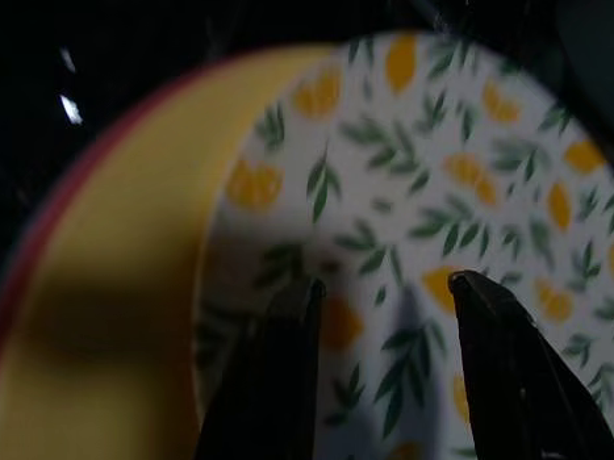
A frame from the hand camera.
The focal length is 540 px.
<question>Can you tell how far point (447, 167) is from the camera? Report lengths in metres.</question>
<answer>0.184</answer>
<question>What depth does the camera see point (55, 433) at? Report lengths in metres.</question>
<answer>0.102</answer>
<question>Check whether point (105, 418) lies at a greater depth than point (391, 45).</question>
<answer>no</answer>
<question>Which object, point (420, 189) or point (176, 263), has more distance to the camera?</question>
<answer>point (420, 189)</answer>
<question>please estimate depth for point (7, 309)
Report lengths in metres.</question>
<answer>0.104</answer>
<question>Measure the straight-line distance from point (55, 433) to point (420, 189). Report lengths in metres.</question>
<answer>0.122</answer>
